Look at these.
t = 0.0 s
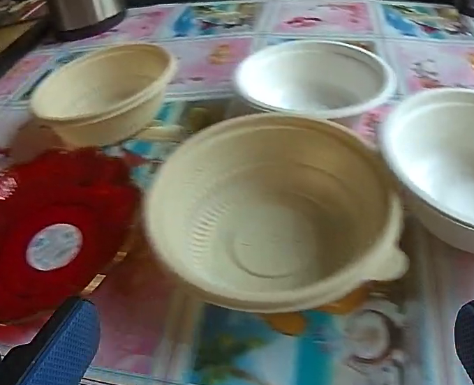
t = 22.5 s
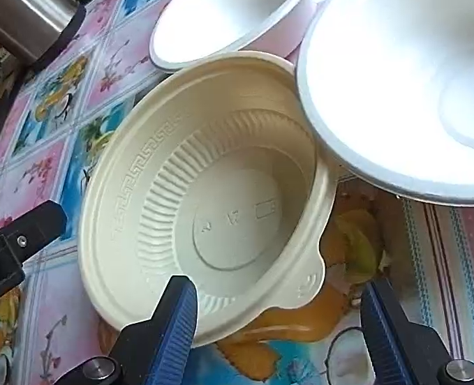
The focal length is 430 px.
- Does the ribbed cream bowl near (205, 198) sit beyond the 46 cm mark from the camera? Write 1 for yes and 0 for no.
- 0
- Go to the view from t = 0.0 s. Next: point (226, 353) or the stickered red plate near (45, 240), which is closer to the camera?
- point (226, 353)
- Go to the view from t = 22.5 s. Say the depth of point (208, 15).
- 29.8 cm
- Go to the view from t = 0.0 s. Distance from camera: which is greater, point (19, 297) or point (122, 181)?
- point (122, 181)
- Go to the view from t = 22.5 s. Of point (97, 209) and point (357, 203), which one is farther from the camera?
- point (97, 209)
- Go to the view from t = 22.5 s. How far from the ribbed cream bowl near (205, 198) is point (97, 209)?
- 6.1 cm
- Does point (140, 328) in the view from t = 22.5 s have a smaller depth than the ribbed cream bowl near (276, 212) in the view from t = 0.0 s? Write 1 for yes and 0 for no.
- 1
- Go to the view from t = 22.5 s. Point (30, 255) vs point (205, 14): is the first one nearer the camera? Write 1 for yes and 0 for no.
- 1
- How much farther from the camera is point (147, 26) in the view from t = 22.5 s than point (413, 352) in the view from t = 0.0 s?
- 20.6 cm
